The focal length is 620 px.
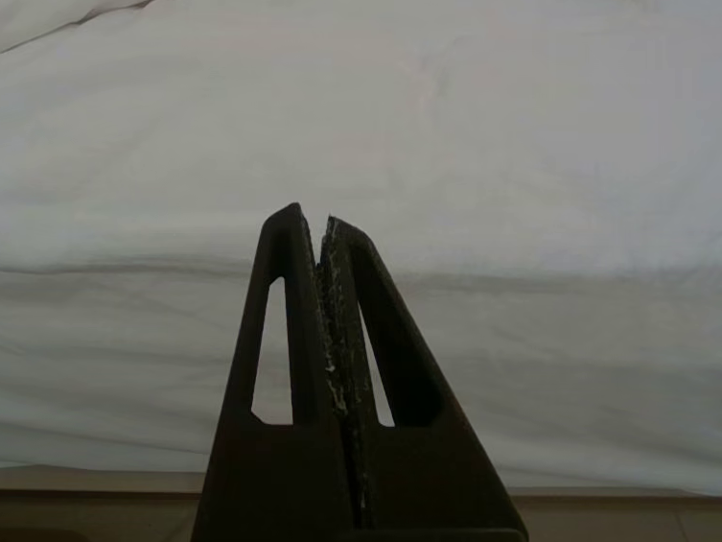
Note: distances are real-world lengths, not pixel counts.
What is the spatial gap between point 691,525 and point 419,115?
0.666 m

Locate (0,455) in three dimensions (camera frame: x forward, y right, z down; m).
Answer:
(0.404, -0.252, 0.129)

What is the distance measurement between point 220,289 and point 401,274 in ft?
0.295

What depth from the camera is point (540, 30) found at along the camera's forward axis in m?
0.383

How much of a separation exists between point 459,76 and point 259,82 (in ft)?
0.361

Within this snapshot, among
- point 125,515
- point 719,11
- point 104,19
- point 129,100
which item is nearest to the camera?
point 129,100

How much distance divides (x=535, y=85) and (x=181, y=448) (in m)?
0.307

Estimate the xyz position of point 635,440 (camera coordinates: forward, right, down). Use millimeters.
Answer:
(416, 169, 106)

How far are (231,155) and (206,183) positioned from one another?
1.9cm

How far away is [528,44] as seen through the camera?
1.225 ft

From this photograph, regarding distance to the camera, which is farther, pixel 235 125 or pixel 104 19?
pixel 104 19

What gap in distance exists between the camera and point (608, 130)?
1.117 ft

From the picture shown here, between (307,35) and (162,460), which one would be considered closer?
(307,35)

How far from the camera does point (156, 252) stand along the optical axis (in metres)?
0.289

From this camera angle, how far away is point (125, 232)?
0.286 metres

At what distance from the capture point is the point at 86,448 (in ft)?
1.313

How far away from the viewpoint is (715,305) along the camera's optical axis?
1.098 feet

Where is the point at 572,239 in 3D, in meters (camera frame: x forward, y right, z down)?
(0.317, 0.101, -0.015)

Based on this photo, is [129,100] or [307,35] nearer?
[129,100]

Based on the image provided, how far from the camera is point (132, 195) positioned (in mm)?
289

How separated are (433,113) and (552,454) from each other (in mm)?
237

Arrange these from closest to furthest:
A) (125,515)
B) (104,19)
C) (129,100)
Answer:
(129,100) < (104,19) < (125,515)

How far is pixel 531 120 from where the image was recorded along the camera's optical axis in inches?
13.32
